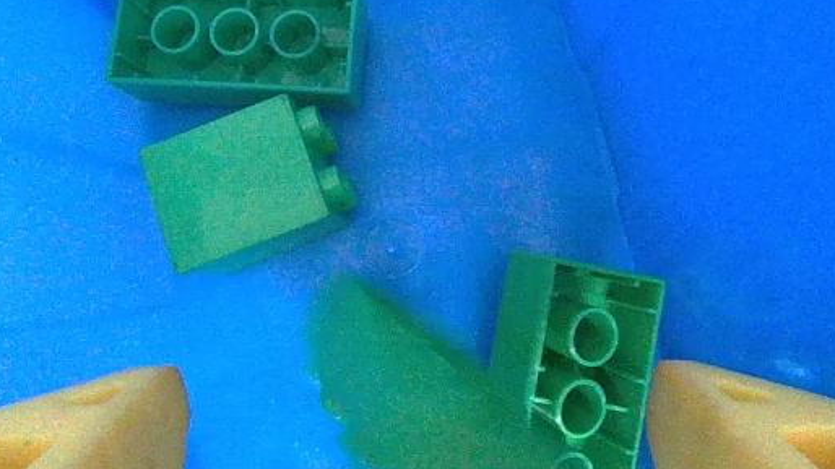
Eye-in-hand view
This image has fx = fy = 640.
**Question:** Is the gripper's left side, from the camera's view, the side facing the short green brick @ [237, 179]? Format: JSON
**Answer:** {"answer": "yes"}

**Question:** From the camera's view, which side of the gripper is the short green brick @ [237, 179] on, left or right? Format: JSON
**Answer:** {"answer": "left"}

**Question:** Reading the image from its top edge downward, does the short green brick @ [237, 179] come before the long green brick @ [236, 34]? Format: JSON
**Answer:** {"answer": "no"}

